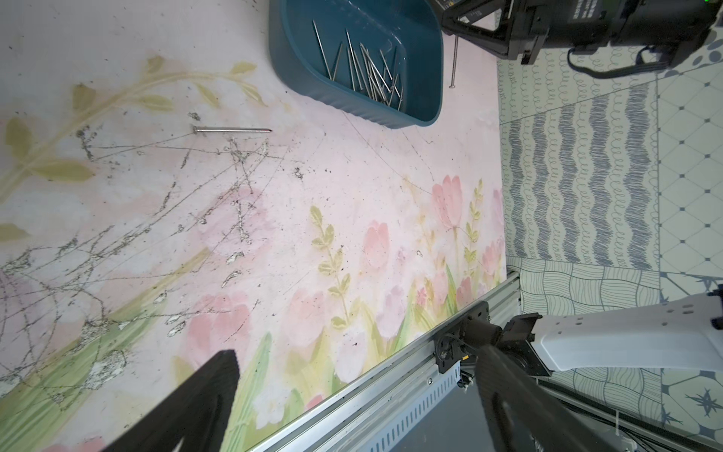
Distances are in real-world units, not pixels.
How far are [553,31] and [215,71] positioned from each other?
0.319 metres

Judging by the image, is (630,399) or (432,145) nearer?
(432,145)

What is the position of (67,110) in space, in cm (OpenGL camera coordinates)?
(-21.1, 7.5, -18.5)

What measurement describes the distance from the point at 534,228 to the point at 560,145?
20.4cm

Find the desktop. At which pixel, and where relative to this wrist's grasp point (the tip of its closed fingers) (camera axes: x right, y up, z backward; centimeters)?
[312, 203], offset (-5.4, 7.0, -21.6)

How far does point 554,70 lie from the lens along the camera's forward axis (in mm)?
611

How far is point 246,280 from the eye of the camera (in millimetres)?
263

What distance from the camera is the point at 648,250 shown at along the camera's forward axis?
526 mm

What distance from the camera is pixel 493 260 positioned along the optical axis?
0.624 meters

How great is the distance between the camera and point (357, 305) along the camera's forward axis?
1.166ft

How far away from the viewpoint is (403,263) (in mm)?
417

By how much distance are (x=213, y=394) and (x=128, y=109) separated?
231 millimetres

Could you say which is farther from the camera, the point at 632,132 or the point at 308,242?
the point at 632,132

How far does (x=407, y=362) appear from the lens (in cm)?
42.0

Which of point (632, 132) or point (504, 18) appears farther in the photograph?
point (632, 132)

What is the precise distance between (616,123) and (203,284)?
802mm

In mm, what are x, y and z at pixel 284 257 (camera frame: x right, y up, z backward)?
(-82, -40, -289)

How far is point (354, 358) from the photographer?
1.158ft
